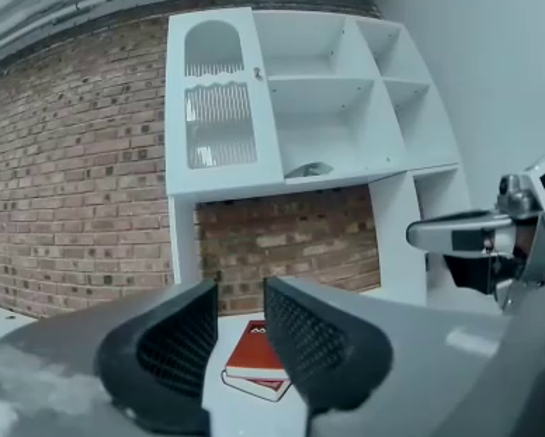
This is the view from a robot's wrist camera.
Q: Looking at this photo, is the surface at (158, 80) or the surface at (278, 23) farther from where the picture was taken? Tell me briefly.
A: The surface at (158, 80) lies farther out.
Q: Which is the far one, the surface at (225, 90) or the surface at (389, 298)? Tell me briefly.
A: Farther: the surface at (389, 298)
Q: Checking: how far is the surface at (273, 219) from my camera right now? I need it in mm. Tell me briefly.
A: Its depth is about 835mm.
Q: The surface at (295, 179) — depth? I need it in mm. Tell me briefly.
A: I'd estimate 545mm.
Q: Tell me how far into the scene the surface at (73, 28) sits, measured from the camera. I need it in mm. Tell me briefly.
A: It's roughly 606mm from the lens.
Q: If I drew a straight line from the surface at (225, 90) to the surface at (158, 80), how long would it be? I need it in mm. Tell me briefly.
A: Approximately 531mm.
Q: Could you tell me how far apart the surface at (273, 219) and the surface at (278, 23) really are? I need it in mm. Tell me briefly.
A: Straight line: 758mm.
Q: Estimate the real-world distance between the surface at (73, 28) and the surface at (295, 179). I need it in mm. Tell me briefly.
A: Close to 1625mm.
